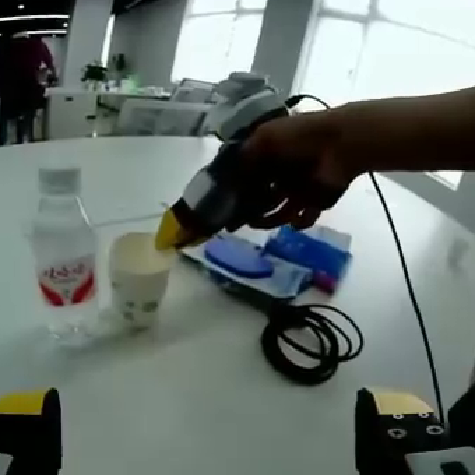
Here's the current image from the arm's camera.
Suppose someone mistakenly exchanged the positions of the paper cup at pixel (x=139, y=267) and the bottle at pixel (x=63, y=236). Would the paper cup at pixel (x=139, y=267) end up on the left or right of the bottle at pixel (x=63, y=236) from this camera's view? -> left
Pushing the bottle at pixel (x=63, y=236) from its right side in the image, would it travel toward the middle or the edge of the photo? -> the edge
